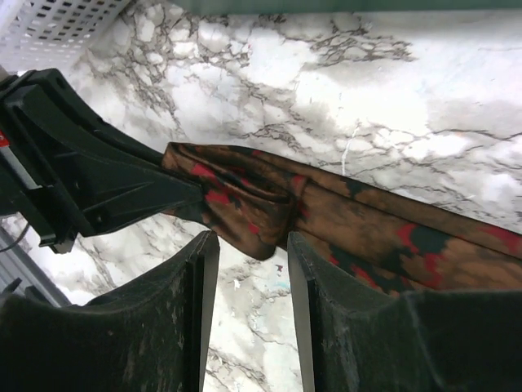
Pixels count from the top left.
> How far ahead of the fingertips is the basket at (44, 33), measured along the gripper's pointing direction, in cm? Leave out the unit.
23.8
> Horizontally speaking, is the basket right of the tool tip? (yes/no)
No.
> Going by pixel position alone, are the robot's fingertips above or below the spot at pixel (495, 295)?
Above.
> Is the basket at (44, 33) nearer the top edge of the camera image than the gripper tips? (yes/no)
Yes.
